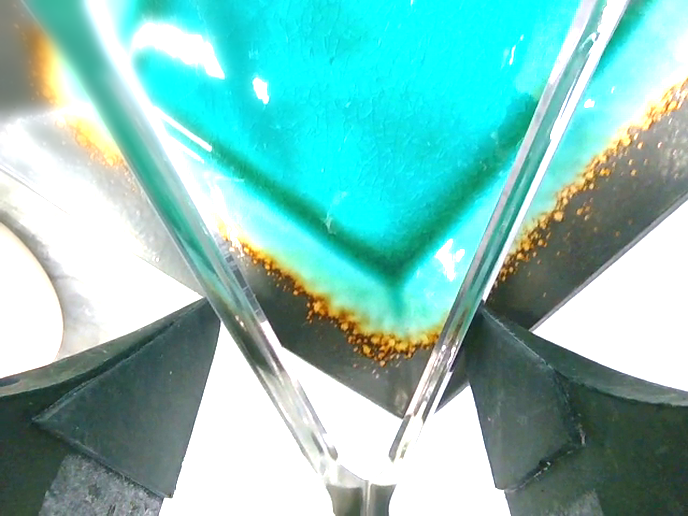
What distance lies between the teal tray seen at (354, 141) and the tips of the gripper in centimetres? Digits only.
5.7
